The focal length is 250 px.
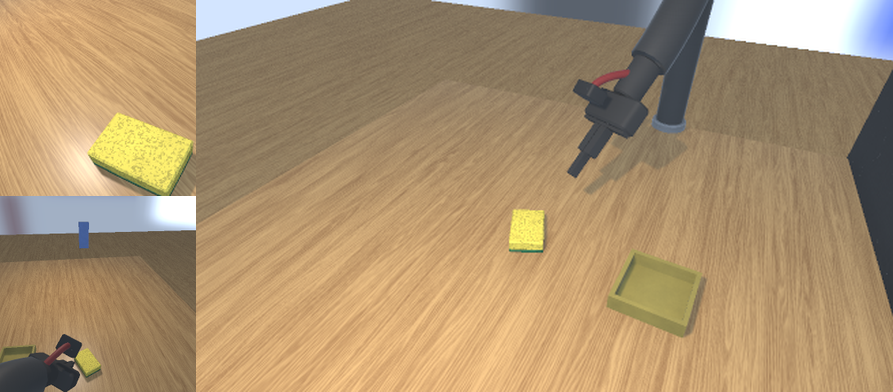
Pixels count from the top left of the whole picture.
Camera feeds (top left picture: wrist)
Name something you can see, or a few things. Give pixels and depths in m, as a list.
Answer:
- sponge [142,154]: 0.230 m

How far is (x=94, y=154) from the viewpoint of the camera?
0.806 feet

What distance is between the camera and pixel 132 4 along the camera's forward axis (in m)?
0.511

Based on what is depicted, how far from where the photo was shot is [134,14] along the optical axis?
0.474 m

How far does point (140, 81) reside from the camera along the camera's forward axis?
0.335 meters

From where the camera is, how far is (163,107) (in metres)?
0.294

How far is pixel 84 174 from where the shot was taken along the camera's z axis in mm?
260

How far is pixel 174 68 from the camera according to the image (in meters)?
0.337
